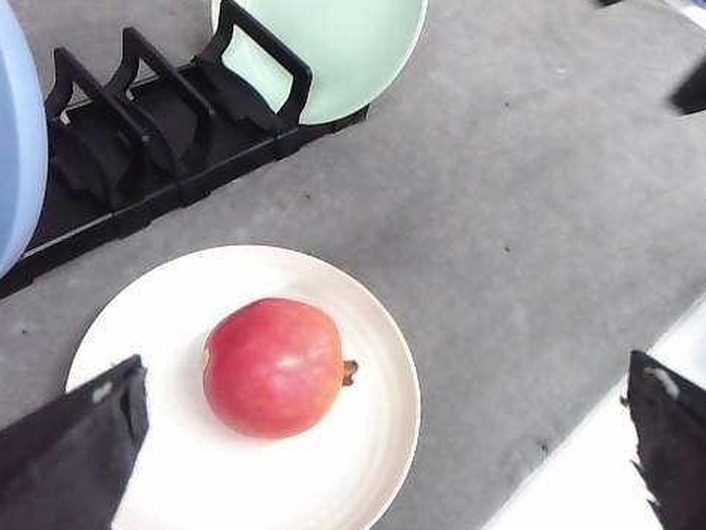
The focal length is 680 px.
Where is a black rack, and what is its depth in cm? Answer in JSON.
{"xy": [145, 147], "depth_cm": 44.4}
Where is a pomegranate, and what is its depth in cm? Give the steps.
Position in the image: (274, 367)
Endpoints: (210, 402), (338, 335)
Apparent size = sqrt((338 - 210)**2 + (402 - 335)**2) = 144 px
Actual size ~ 7.9 cm
Depth = focal length * actual size / apparent size = 680 * 7.9 / 144 = 37.3 cm
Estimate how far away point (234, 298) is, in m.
0.458
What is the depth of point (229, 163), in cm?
52.0
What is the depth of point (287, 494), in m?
0.388
